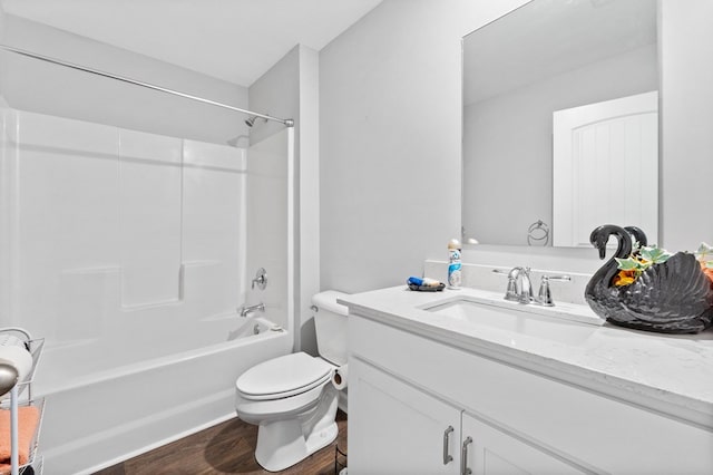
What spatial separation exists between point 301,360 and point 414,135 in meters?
1.28

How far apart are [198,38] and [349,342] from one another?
2158 mm

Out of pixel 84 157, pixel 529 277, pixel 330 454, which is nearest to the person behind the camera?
pixel 529 277

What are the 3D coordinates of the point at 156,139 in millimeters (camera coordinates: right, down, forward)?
(-1383, -674, 2232)

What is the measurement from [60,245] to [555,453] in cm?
251

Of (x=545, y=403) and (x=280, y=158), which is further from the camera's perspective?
(x=280, y=158)

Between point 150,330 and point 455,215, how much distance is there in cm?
209

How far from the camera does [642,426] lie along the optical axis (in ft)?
1.69

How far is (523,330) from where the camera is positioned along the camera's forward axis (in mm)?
1021

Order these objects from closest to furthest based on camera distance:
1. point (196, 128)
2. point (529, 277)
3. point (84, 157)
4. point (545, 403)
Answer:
point (545, 403)
point (529, 277)
point (84, 157)
point (196, 128)

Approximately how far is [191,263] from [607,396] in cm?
243

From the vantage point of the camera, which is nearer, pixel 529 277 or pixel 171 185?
pixel 529 277

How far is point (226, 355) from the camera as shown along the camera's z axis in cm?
177

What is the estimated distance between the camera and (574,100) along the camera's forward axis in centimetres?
109

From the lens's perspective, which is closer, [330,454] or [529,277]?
[529,277]

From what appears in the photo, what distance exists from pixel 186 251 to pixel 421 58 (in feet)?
6.52

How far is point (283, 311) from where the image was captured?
2.16m

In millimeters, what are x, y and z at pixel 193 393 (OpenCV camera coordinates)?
(-851, 810, 1683)

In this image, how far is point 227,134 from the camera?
2668 mm

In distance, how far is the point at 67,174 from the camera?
6.37ft

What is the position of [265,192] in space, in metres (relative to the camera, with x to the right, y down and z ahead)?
(-0.68, -0.34, 2.41)

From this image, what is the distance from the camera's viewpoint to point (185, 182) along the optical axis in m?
2.36

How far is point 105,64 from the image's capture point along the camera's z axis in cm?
215
